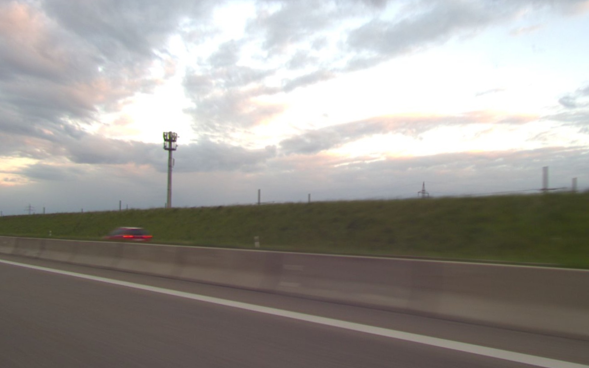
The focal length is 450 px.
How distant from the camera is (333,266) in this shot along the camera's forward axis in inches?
317

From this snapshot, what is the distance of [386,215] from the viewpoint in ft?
117

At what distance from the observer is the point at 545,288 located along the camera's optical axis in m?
5.51

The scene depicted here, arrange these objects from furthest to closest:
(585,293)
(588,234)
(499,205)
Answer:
1. (499,205)
2. (588,234)
3. (585,293)

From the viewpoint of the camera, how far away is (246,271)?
9643 mm

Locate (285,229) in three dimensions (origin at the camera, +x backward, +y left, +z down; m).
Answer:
(-41.28, 0.84, 4.11)

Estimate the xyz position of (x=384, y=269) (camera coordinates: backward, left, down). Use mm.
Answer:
(-7242, -1483, 1369)

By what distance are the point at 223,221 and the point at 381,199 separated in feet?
62.7

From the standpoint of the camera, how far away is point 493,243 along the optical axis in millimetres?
27052

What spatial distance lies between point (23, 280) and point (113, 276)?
2.11m

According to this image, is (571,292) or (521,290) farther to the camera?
(521,290)

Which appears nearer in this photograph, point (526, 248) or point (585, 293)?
point (585, 293)

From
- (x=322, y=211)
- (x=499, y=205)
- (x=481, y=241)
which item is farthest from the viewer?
(x=322, y=211)

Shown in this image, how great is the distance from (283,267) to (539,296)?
4.77m

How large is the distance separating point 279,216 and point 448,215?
18068 millimetres

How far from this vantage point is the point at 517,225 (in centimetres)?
2729

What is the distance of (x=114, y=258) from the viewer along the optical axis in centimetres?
1422

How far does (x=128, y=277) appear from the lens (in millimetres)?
11877

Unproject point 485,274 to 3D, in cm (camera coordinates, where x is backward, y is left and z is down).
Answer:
(-611, -269, 123)

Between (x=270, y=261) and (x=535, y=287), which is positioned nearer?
(x=535, y=287)

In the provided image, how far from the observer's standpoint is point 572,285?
534cm

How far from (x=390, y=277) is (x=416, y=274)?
439 mm

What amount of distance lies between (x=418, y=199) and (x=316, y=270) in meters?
29.5
